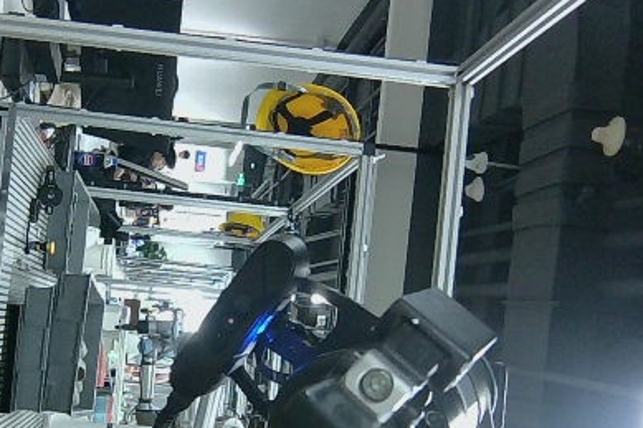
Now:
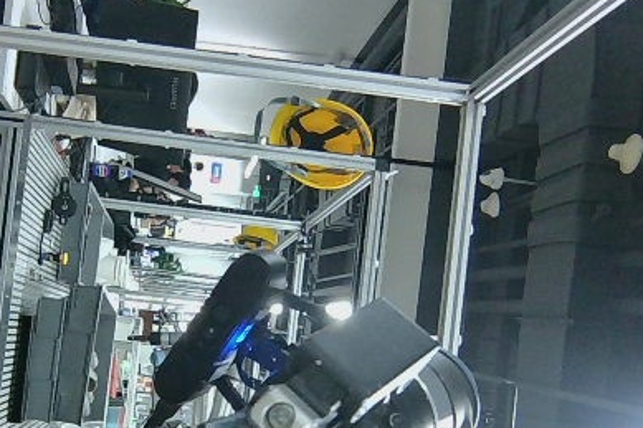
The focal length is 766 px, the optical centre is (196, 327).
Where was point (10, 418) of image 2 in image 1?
[0, 409]
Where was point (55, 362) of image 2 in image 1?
[44, 352]
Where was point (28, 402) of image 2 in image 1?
[17, 392]
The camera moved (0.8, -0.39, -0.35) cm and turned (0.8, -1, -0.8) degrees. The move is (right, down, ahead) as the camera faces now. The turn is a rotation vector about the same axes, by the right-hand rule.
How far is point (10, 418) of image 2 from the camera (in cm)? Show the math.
Same point in image 1: (0, 409)
Lens distortion: small
With the camera's turn undone = (0, 409) rotated by (-0.8, 1, 0.8) degrees = (13, 417)
Shift in x = 13 - 10 = 3 px, too small to triangulate
Depth by eye ≈ 213.4 cm
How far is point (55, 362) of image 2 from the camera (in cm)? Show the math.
Same point in image 1: (44, 352)
Lens distortion: small
With the camera's turn undone = (44, 352) rotated by (-0.8, 1, 0.8) degrees = (57, 361)
Shift in x = 57 - 55 = 2 px, too small to triangulate
Depth by eye ≈ 224.1 cm
